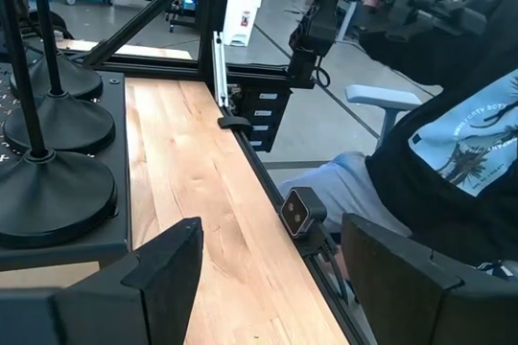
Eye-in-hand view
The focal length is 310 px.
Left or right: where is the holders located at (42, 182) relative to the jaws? Pretty sure it's left.
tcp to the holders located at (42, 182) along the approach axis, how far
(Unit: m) About 0.043 m.
